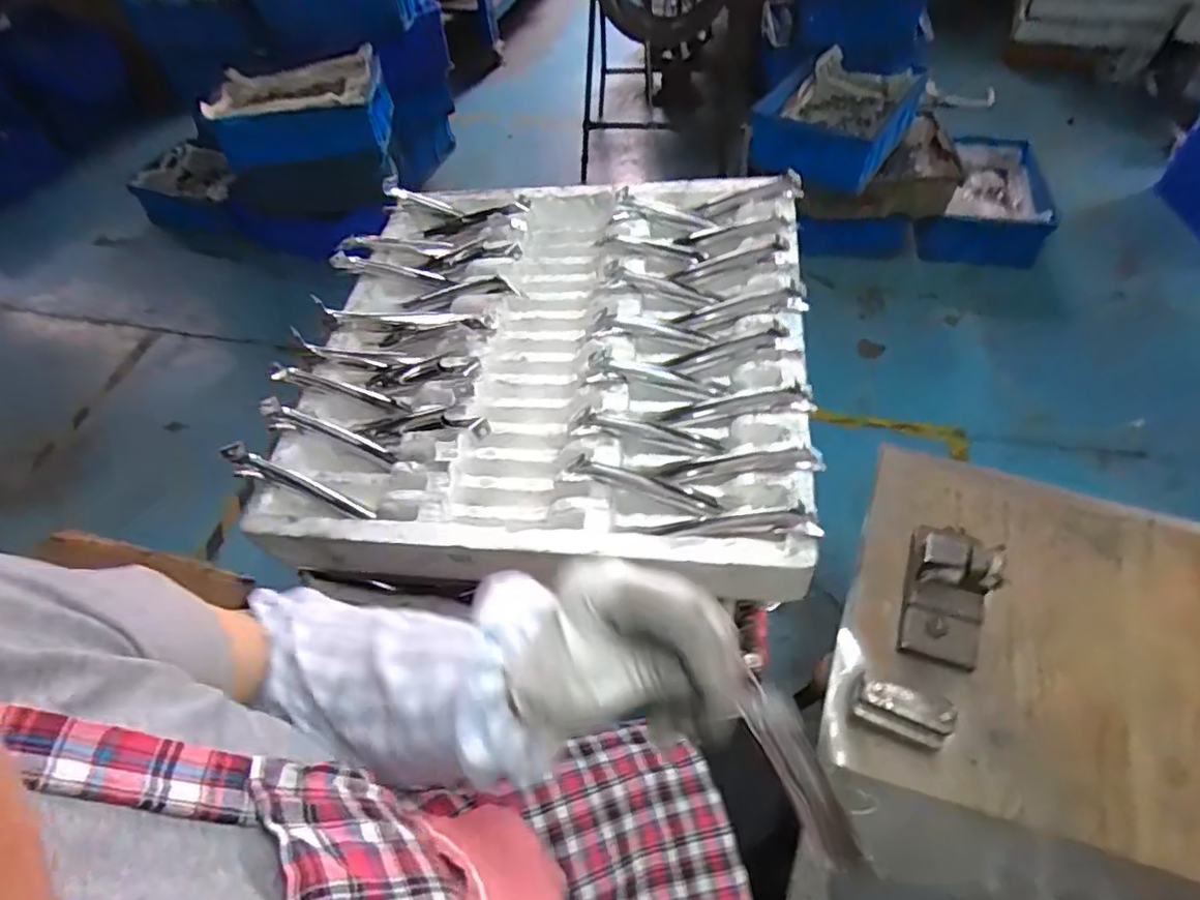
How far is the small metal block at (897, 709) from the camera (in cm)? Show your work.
Edges: (852, 697), (953, 731)
Actual span ~ 8.9 cm
Span in the image = sqrt((953 - 852)**2 + (731 - 697)**2) = 107 px
Focal length ~ 630 px
Distance from the camera = focal length * actual span / span in the image = 630 * 8.9 / 107 = 52.4 cm
